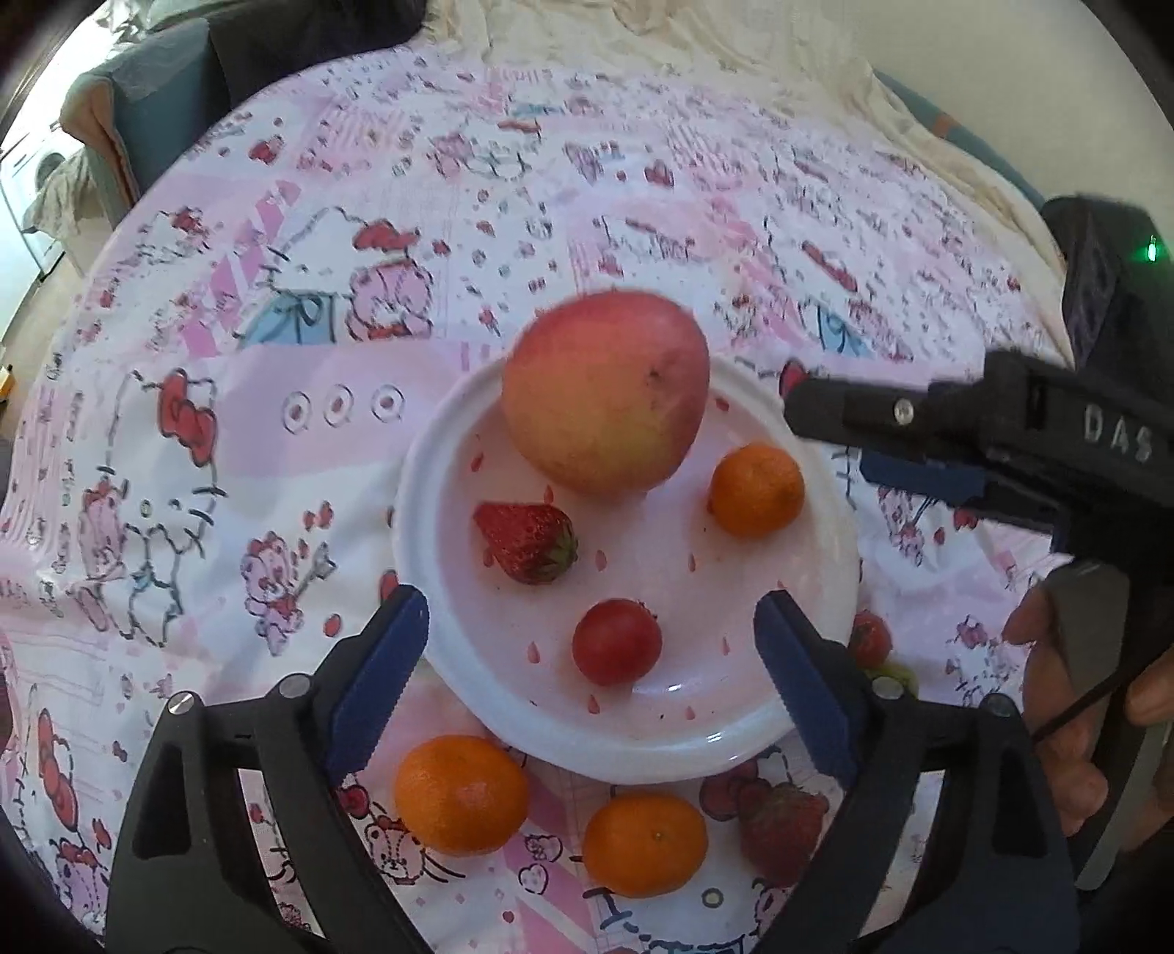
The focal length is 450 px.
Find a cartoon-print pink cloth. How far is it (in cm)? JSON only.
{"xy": [254, 352], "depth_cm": 16.2}
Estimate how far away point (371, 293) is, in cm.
19.2
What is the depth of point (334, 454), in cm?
16.8
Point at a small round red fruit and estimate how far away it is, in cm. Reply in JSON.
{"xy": [617, 641], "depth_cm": 15.0}
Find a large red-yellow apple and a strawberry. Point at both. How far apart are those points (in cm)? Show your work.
Large red-yellow apple: pixel (605, 385), depth ≈ 13.9 cm
Strawberry: pixel (532, 541), depth ≈ 15.5 cm
Offset in the image plane ≈ 5.7 cm
Depth offset = 15.5 − 13.9 = 1.6 cm
Total distance = √(offset in the image plane² + depth offset²) = √(5.7² + 1.6²) = 5.9 cm
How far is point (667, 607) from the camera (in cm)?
18.3
